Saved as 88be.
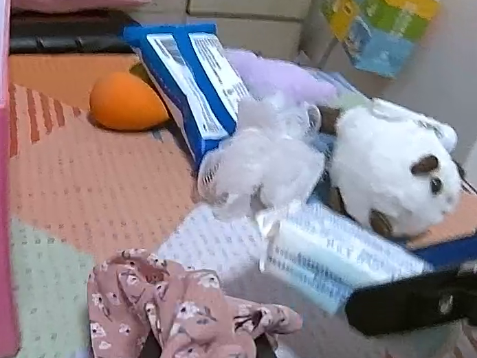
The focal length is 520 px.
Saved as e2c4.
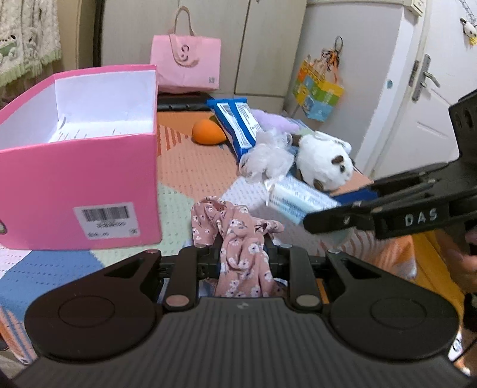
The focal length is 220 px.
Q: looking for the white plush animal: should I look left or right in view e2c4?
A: right
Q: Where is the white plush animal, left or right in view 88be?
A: right
